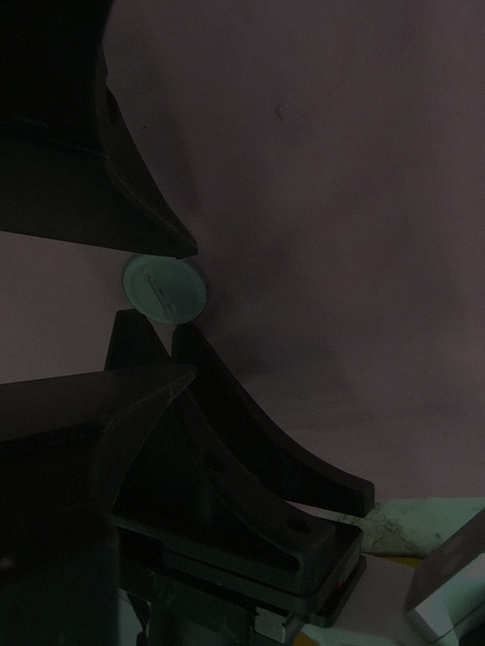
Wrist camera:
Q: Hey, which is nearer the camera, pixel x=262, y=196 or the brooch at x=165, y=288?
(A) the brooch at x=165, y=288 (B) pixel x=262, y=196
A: B
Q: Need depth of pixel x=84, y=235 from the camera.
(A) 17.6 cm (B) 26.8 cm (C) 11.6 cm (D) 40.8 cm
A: C
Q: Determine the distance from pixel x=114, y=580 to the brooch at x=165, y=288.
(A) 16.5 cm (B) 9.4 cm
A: A
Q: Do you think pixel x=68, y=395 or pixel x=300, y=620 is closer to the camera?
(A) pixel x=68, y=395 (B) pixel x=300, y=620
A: A
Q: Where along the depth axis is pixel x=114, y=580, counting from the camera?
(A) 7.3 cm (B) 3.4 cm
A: B
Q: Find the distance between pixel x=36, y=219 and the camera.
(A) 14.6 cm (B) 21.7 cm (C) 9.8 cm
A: C
